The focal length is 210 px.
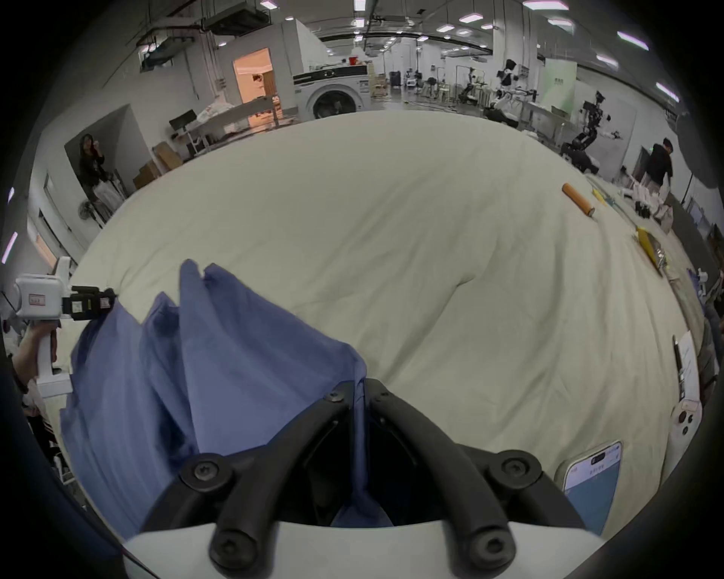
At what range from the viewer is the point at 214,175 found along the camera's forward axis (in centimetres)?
38.1

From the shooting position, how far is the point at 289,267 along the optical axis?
175 millimetres

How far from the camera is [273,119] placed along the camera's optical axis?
420.7 centimetres

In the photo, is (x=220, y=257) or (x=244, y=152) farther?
(x=244, y=152)

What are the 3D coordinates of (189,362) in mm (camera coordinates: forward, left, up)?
(169, 181, -76)

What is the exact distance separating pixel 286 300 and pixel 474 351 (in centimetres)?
13.6

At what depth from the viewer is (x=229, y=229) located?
22.4cm

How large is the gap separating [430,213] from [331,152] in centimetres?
25.2

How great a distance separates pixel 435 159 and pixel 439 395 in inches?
12.88

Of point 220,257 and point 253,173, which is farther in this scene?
point 253,173

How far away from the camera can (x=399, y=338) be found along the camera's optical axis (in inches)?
5.13

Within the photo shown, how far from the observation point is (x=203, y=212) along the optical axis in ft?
0.885

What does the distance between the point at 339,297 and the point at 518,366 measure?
132mm

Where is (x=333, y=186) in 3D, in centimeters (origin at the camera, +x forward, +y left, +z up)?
(25.0, 3.6, 13.1)

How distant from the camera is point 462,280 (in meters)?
0.150

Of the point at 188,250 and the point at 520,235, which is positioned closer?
the point at 520,235

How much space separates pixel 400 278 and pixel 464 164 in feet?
0.845

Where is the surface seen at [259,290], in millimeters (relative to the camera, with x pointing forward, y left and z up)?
(174, 90, 0)

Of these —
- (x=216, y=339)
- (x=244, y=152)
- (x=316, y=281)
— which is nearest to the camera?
(x=316, y=281)

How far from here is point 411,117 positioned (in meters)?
0.509

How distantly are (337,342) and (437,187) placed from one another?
0.207 m

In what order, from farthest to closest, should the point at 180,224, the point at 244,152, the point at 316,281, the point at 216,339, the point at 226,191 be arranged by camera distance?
the point at 244,152 > the point at 226,191 > the point at 180,224 > the point at 216,339 > the point at 316,281

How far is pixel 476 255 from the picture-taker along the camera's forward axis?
163mm
